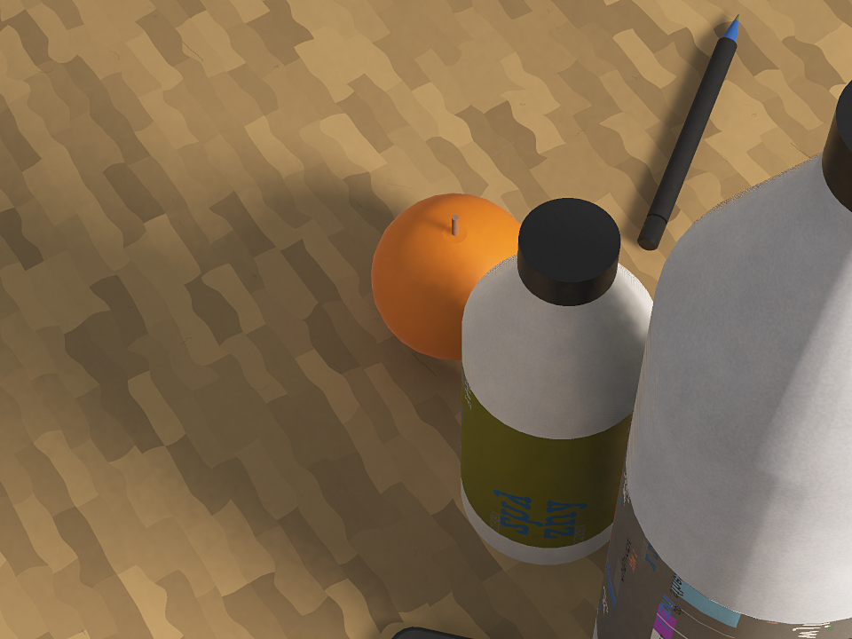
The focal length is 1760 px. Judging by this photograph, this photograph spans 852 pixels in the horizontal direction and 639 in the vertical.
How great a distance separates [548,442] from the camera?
0.558 metres

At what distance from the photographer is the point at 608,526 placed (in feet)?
2.069

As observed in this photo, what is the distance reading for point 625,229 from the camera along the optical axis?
0.716 m

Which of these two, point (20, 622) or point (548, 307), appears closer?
point (548, 307)

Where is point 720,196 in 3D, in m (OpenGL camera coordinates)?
(0.121, 0.050, -0.724)

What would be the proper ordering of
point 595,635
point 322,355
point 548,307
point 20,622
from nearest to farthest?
point 548,307
point 595,635
point 20,622
point 322,355

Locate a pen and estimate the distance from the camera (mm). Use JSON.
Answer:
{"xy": [689, 139], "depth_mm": 728}

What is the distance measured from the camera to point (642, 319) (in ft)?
1.795

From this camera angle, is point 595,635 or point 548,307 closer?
point 548,307

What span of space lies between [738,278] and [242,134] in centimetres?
38.8

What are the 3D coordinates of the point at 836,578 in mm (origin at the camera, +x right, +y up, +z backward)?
(102, -64, -436)

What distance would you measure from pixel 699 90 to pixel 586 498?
22.4 cm

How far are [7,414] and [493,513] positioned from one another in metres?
0.195

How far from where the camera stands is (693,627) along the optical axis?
1.593 ft

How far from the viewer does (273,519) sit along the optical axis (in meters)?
0.650

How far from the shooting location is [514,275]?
53.6cm

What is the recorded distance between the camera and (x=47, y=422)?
26.48 inches

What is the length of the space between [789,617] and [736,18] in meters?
0.375
